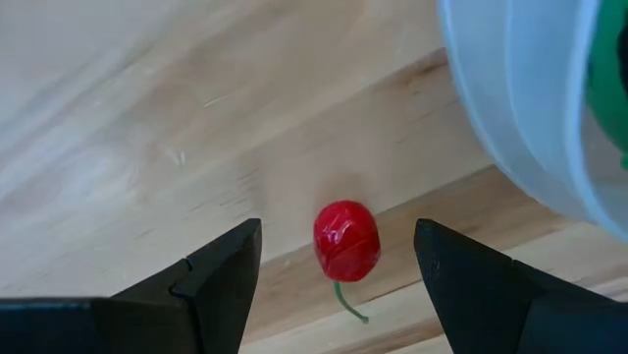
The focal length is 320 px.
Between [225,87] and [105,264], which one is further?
[105,264]

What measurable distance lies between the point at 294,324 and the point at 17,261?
11.4 centimetres

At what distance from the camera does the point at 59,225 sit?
0.369 ft

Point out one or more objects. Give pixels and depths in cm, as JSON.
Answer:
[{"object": "small red cherry", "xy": [345, 241], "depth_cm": 9.7}]

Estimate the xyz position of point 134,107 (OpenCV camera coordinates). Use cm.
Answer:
(-5.2, -2.1, 9.1)

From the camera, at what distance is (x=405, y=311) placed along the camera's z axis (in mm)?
146

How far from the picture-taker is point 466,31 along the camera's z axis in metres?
0.077

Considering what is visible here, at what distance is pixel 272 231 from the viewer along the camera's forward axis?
0.117 meters

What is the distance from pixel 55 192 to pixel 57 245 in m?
0.026

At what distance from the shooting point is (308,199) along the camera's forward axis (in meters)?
0.110

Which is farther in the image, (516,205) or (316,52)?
(516,205)

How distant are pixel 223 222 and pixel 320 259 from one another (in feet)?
0.125

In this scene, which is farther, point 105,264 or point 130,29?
point 105,264

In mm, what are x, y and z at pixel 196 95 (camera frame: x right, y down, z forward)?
(-34, -24, 89)

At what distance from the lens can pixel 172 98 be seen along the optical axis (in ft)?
0.294

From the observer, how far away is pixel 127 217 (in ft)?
0.366

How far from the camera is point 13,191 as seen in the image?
0.104 m

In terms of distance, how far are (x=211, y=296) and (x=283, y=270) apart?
6.4 centimetres
